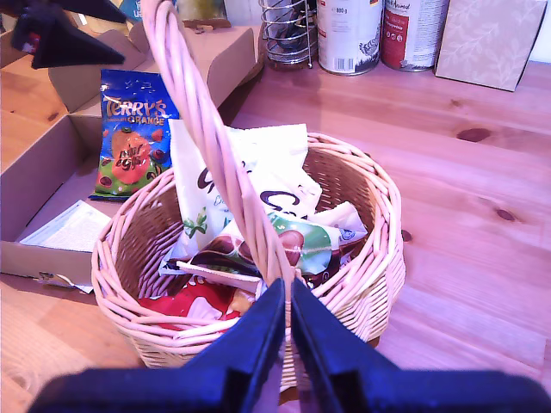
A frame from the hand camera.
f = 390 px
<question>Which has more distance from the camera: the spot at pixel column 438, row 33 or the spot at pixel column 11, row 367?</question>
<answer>The spot at pixel column 438, row 33 is farther.</answer>
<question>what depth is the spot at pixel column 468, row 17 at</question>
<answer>It's 0.511 m away.</answer>
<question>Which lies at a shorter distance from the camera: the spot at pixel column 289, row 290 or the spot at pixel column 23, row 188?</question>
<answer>The spot at pixel column 289, row 290 is closer to the camera.</answer>
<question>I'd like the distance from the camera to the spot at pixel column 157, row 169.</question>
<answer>I'd say 0.449 m.</answer>
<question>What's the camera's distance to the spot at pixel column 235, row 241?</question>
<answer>Depth: 0.281 m.</answer>
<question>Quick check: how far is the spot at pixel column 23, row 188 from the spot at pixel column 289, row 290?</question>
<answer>0.430 m</answer>
